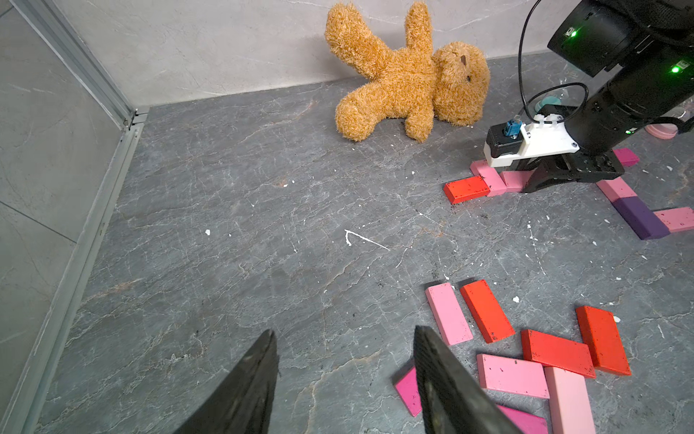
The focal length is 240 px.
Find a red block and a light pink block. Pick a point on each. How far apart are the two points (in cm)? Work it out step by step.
Red block: pixel (550, 350), depth ≈ 24.9 cm
Light pink block: pixel (512, 375), depth ≈ 23.8 cm
Difference in the image plane ≈ 5.0 cm
Depth difference = 24.9 - 23.8 = 1.1 cm
Straight-line distance = √(difference in the image plane² + depth difference²) = √(5.0² + 1.1²) = 5.1 cm
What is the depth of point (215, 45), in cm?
48.8
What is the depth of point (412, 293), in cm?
29.6
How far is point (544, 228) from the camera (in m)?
0.34
